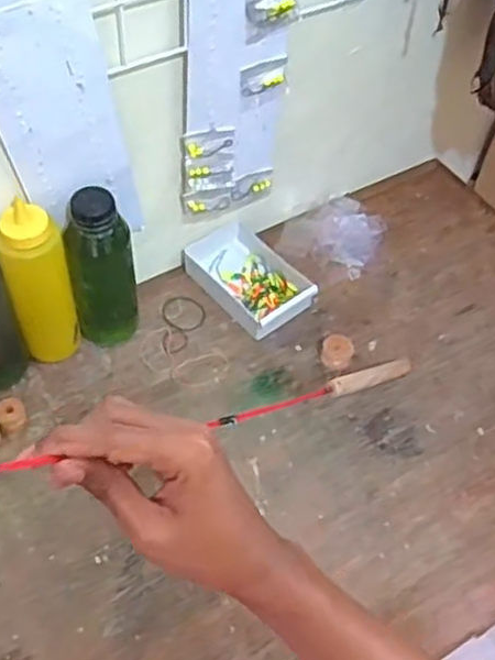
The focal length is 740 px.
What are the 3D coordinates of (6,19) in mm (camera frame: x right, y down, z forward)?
(-171, -219, 525)

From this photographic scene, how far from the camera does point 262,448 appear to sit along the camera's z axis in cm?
74.2

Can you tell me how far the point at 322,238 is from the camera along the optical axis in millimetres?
895

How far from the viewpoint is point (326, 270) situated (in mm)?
876

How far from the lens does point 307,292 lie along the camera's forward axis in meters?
0.821

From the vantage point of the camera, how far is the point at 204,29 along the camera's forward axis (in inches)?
24.81

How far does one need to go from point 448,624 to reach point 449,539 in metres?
0.074

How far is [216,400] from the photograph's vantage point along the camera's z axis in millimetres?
770

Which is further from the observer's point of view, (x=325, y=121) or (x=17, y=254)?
(x=325, y=121)

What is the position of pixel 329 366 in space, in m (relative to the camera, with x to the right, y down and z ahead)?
(0.087, 0.039, 0.798)

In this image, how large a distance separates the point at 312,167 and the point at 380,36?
164 millimetres

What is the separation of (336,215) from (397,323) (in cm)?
16.8

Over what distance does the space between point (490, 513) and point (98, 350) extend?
1.411ft

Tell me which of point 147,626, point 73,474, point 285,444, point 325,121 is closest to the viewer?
point 73,474

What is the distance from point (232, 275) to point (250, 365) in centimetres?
12.0

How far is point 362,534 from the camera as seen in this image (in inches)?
27.45

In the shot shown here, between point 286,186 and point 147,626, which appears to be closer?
point 147,626

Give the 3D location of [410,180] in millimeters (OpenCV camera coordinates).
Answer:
(210, -191, 964)

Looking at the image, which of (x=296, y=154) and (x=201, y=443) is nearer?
(x=201, y=443)

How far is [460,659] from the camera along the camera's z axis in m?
1.313

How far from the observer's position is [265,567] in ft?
1.224

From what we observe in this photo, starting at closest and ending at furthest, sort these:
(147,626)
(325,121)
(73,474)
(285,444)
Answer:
(73,474) < (147,626) < (285,444) < (325,121)

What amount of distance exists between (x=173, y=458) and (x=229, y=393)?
41.5cm
